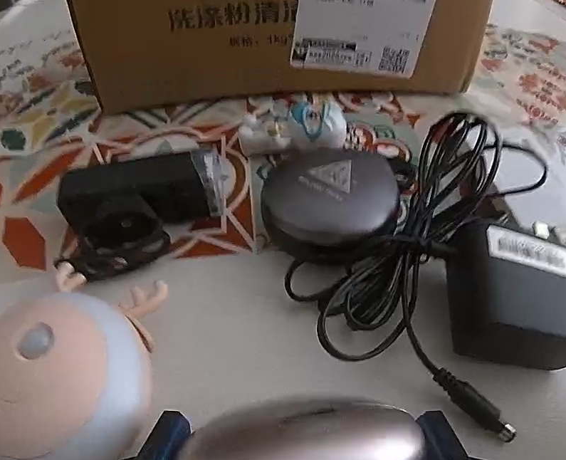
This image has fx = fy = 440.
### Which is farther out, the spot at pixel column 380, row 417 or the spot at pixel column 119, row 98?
It's the spot at pixel column 119, row 98.

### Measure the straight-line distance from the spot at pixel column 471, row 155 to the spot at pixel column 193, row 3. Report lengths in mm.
They're about 158 millimeters apart.

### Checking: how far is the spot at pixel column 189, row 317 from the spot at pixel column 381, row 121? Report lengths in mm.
Close to 157 millimeters.

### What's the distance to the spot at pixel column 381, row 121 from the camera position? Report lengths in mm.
Looks like 243 millimeters.

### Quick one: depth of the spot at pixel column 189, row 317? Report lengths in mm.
The depth is 158 millimeters.

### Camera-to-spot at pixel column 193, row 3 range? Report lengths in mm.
Around 208 millimeters.

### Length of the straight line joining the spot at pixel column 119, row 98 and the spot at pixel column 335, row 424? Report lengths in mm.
approx 228 millimeters

